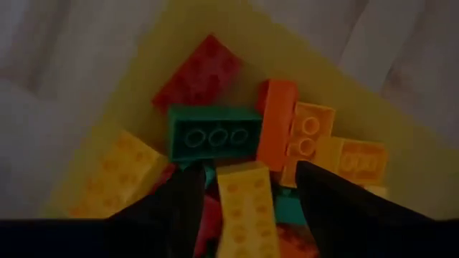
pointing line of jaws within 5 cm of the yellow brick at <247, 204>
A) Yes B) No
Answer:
A) Yes
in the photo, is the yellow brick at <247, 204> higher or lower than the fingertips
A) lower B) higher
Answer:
A) lower
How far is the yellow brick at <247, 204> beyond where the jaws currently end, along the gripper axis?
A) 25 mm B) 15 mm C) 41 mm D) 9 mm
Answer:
A) 25 mm
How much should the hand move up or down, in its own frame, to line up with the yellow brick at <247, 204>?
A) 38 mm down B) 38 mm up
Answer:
A) 38 mm down
